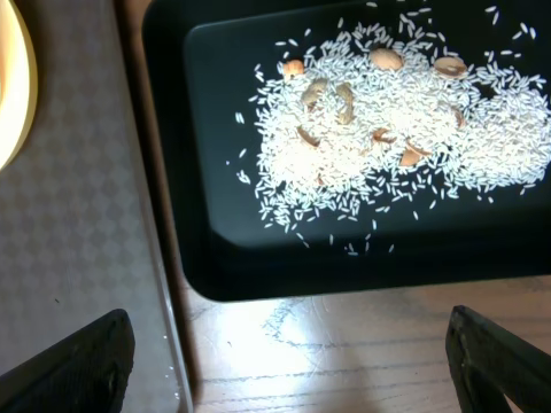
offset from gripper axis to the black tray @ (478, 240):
5.3 inches to the right, then 2.3 inches down.
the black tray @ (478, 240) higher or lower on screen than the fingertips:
Higher.
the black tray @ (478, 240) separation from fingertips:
8.3 inches.
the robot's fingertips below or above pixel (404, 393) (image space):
Above.
